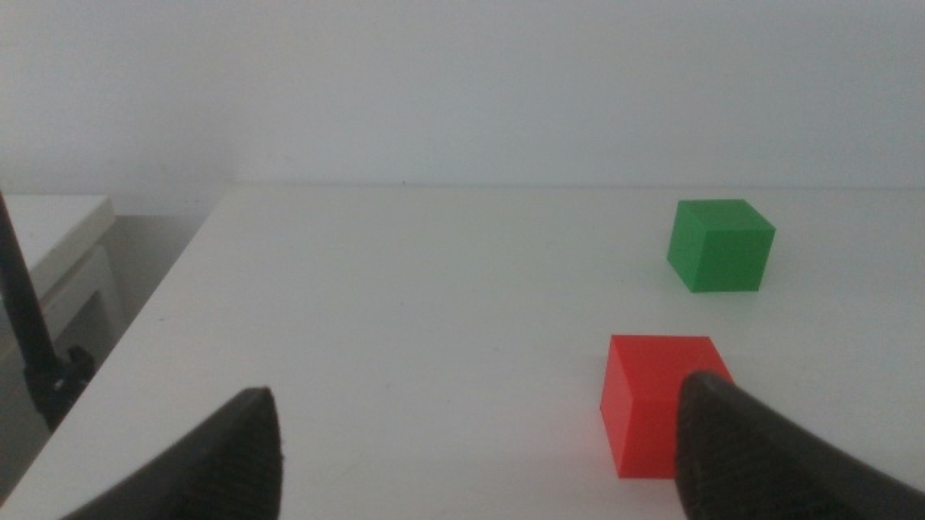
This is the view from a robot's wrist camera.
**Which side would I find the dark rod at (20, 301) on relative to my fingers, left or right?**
left

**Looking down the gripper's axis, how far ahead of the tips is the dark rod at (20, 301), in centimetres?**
30.3

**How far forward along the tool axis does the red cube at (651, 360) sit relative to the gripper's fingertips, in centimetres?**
18.6

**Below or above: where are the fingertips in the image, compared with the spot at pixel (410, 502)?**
above

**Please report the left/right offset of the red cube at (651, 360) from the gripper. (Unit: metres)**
0.090 to the right

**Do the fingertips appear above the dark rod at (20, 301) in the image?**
no

